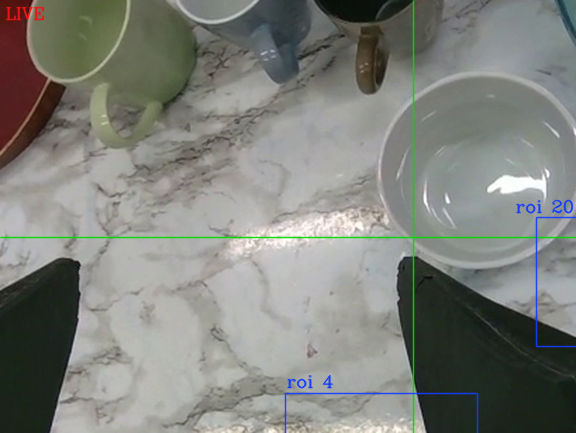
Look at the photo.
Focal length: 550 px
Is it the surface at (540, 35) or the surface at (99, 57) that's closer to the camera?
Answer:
surface at (540, 35)
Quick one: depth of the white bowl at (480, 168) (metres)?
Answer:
0.329
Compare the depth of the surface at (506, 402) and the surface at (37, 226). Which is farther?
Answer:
surface at (37, 226)
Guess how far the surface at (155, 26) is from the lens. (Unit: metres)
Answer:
0.351
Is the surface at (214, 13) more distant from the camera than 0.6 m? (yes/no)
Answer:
no
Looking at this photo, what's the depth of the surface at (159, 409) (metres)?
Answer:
0.399
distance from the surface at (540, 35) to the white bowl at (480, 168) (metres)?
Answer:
0.084
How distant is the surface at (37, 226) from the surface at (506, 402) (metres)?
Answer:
0.446
